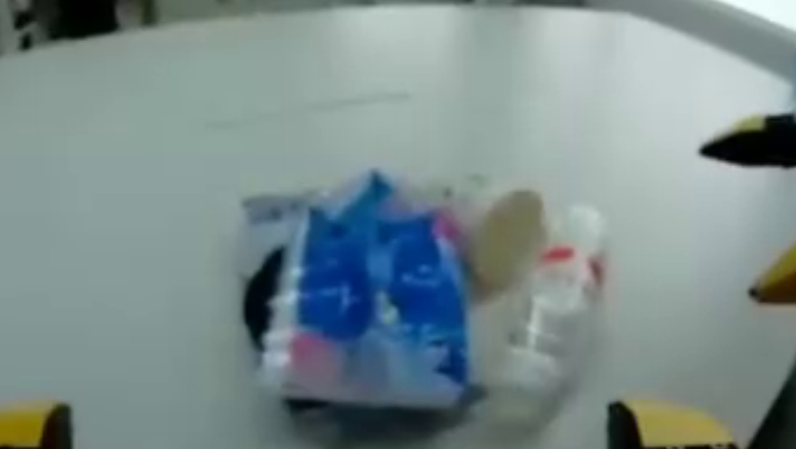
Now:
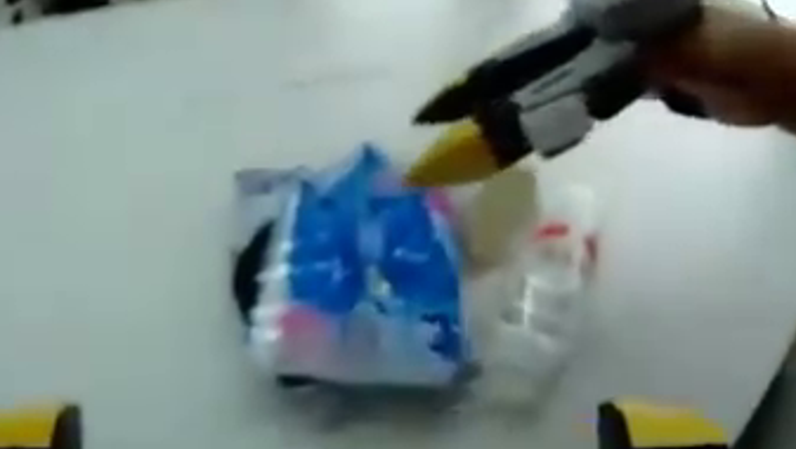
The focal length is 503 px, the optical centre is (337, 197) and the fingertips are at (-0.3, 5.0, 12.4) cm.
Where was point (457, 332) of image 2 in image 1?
[463, 355]
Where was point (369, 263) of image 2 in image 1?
[378, 289]
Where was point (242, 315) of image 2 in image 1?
[253, 340]
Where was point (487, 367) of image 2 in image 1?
[493, 389]
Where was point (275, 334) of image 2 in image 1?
[284, 359]
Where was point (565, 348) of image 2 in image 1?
[570, 369]
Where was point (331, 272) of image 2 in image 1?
[340, 298]
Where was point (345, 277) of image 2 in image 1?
[354, 303]
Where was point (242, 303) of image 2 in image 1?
[253, 329]
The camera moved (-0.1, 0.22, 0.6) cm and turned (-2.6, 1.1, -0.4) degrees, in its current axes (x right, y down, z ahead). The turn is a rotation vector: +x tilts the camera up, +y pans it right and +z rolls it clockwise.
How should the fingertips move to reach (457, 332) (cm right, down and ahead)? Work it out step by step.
Same point in image 1: (463, 355)
Lens distortion: small
Corrected for the turn = (463, 355) rotated by (2.6, -1.1, 0.4) degrees = (450, 330)
Shift in x = 450 - 457 = -7 px, too small to triangulate
Depth ≈ 23.6 cm
Right of the camera ≈ 5.9 cm
Down from the camera ≈ 6.6 cm
Offset = (right, down, depth) - fingertips = (5.9, 6.6, 23.6) - (-0.3, 5.0, 12.4) = (6.2, 1.6, 11.2) cm
Would closing now pinch that exact spot? no
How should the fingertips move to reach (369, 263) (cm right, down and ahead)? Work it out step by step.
Same point in image 1: (378, 289)
Lens distortion: small
Corrected for the turn = (378, 289) rotated by (2.6, -1.1, 0.4) degrees = (367, 266)
Shift in y = 266 - 263 = 3 px, too small to triangulate
Depth ≈ 25.4 cm
Right of the camera = (x - centre x) * depth / focal length = (369 - 337) * 25.4 / 503 = 1.6 cm
Down from the camera = (y - centre y) * depth / focal length = (263 - 197) * 25.4 / 503 = 3.3 cm
Offset = (right, down, depth) - fingertips = (1.6, 3.3, 25.4) - (-0.3, 5.0, 12.4) = (1.9, -1.7, 13.0) cm
Would closing now pinch that exact spot? no
